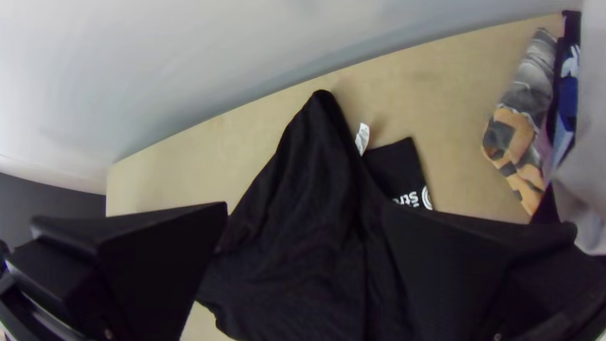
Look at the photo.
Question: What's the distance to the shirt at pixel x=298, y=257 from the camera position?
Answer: 0.263 meters

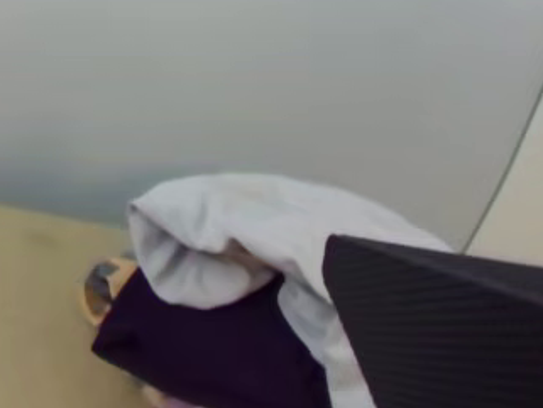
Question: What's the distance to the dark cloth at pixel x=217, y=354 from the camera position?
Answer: 0.337 meters

